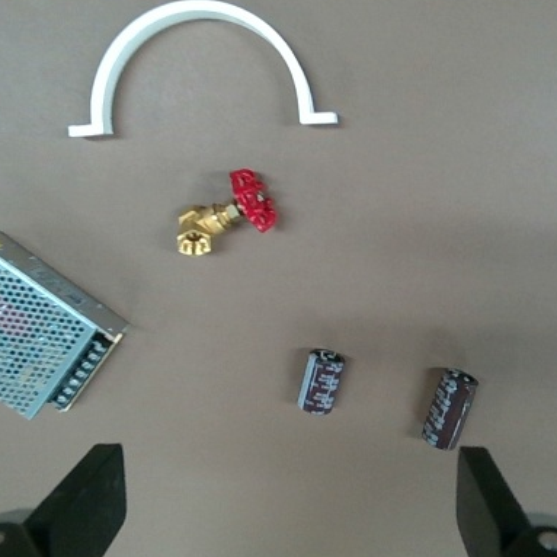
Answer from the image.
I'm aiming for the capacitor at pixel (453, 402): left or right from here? right
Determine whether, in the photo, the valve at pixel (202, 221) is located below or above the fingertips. above
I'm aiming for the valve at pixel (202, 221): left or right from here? left
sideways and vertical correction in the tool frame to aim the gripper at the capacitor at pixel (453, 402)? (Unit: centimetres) 11.3 cm to the right, 7.6 cm down
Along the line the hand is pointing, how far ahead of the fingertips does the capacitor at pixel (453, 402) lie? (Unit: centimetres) approx. 28.7 cm
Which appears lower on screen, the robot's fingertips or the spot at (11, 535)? the spot at (11, 535)
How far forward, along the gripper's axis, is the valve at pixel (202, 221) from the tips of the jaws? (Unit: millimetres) approx. 267 mm
